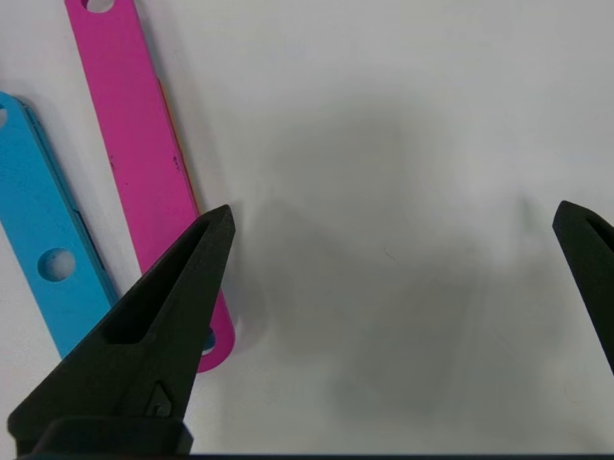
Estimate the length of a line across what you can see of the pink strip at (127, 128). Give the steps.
Real size ~ 2.0 cm
Edges: (103, 136), (169, 117)
Size in the image = sqrt((169 - 103)**2 + (136 - 117)**2) = 69 px
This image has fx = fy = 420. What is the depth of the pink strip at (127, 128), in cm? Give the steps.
Depth = focal length * real size / size in the image = 420 * 2.0 / 69 = 12.2 cm
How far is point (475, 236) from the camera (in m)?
0.149
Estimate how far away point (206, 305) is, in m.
0.105
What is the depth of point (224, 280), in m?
0.135
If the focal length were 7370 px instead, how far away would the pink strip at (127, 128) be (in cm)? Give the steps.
Depth = focal length * real size / size in the image = 7370 * 2.0 / 69 = 213.6 cm
